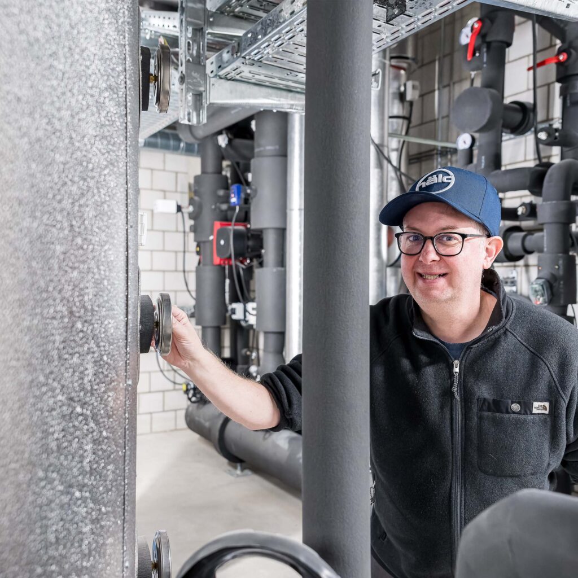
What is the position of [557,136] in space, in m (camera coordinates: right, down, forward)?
(1.34, -0.76, 2.90)

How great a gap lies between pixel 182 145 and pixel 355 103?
15.6 feet

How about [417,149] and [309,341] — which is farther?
[417,149]

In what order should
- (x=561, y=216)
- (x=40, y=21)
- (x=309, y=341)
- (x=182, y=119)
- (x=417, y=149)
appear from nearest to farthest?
(x=40, y=21) < (x=309, y=341) < (x=182, y=119) < (x=561, y=216) < (x=417, y=149)

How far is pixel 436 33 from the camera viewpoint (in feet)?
14.2

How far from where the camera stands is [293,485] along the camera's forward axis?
11.1 feet

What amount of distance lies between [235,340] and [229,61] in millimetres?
3547

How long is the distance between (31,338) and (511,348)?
113cm

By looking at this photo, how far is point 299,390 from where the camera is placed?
135 centimetres

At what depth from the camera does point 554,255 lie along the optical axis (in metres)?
2.82

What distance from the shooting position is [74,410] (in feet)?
1.65

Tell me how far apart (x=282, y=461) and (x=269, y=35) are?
261 centimetres

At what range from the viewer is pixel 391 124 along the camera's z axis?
3.94 metres

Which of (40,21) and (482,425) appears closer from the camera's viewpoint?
(40,21)

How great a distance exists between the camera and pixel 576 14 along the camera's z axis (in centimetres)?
133

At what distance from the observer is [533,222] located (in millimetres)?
3508

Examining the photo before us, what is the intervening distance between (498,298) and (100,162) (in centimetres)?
113

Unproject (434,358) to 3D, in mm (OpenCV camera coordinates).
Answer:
(345, 164, 1382)

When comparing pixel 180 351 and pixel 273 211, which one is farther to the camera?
pixel 273 211

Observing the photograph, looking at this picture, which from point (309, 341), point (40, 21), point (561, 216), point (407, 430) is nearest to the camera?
point (40, 21)

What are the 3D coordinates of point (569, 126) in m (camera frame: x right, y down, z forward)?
(1.40, -0.81, 2.90)

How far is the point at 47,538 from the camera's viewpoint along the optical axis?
0.50m

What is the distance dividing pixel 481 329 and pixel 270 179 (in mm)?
2603
